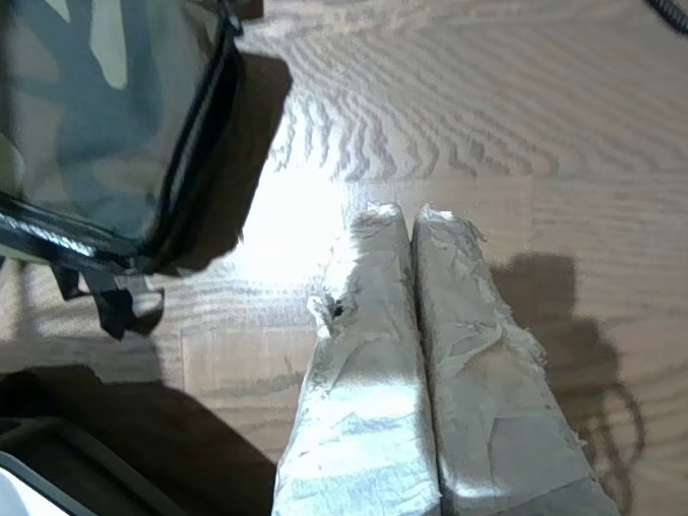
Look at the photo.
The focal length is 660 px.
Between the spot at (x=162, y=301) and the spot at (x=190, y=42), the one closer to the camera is the spot at (x=190, y=42).
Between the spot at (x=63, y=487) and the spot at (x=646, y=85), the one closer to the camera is the spot at (x=63, y=487).
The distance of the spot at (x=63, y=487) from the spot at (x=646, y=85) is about 57 cm.
